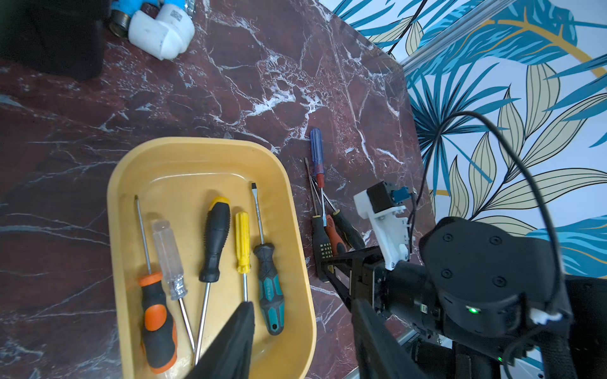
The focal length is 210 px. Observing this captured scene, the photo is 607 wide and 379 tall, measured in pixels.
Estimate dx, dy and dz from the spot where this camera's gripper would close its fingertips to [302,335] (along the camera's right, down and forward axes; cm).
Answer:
(-0.1, 10.6, 14.7)

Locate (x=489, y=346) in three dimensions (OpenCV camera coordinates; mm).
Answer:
(149, 119, 170)

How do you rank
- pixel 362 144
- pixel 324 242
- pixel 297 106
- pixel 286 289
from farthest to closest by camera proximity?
pixel 362 144, pixel 297 106, pixel 324 242, pixel 286 289

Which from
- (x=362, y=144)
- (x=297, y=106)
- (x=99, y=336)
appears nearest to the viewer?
(x=99, y=336)

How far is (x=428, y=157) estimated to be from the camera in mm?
711

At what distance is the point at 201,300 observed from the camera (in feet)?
0.758

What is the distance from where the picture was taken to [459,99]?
659mm

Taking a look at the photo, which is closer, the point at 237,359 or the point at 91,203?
the point at 237,359

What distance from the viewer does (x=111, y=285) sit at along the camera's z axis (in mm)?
193

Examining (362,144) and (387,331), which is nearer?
(387,331)

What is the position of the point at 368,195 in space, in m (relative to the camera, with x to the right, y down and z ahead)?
(0.080, 0.007, 0.258)

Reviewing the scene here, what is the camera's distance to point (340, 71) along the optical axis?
49.6 cm

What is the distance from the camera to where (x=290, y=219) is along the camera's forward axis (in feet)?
0.833

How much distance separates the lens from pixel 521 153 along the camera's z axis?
54.5 centimetres

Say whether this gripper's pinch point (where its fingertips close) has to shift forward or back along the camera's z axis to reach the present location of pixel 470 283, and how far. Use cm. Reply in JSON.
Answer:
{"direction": "forward", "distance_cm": 4.0}

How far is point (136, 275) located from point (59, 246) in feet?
0.203

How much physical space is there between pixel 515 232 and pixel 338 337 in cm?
55.4

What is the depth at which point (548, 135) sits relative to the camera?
0.510 metres

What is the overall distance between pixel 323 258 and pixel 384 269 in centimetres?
10.3

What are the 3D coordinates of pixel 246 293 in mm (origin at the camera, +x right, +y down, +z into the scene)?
(-68, 117, 254)

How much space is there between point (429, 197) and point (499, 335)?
56.7 cm

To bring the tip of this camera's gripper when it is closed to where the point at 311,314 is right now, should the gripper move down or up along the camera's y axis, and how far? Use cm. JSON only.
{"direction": "down", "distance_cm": 8.2}

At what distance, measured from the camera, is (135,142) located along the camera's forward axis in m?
0.227

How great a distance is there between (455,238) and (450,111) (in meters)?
0.687

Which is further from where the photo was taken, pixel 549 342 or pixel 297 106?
pixel 297 106

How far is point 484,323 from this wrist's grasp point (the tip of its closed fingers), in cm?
13.4

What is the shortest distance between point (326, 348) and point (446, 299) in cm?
23.8
